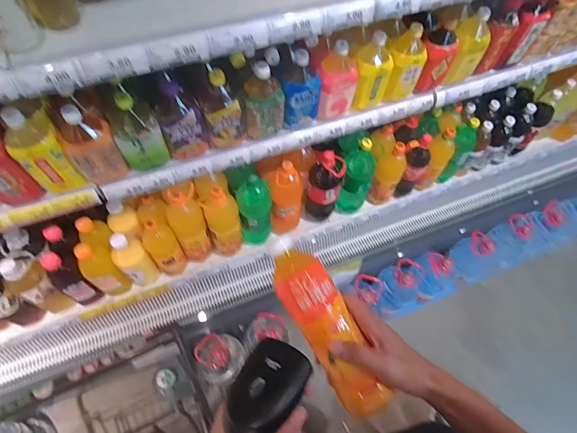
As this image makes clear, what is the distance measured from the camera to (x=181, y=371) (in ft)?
3.601

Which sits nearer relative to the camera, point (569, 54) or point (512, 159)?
point (569, 54)

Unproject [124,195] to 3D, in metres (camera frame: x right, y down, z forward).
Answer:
(-0.393, -0.051, 0.837)

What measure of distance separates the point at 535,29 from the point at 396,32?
38.8 cm

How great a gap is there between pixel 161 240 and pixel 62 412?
82.8 cm

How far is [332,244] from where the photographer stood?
1.243 m

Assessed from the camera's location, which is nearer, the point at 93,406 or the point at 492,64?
the point at 492,64

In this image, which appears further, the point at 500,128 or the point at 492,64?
the point at 500,128

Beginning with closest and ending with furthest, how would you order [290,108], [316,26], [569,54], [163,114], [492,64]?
[316,26] → [163,114] → [290,108] → [492,64] → [569,54]

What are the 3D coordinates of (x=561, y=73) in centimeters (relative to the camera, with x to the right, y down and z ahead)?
(96.2, -50.5, 126.3)

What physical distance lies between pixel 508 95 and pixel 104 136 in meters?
1.223

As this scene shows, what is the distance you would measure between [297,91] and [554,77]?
1066 mm

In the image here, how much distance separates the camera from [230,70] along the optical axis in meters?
0.762

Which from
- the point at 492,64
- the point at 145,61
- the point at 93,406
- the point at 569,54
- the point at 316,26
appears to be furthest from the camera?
the point at 93,406

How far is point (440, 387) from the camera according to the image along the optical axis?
1.282 feet

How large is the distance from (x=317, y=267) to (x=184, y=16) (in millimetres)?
598

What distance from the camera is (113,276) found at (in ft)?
3.212

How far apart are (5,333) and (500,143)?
1.676 metres

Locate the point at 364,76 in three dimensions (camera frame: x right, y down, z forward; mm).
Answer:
(182, -334, 846)

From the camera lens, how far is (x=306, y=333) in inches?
15.72

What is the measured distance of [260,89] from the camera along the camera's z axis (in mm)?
770

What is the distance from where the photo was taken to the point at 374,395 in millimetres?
403

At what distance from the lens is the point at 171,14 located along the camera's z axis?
69.2 centimetres
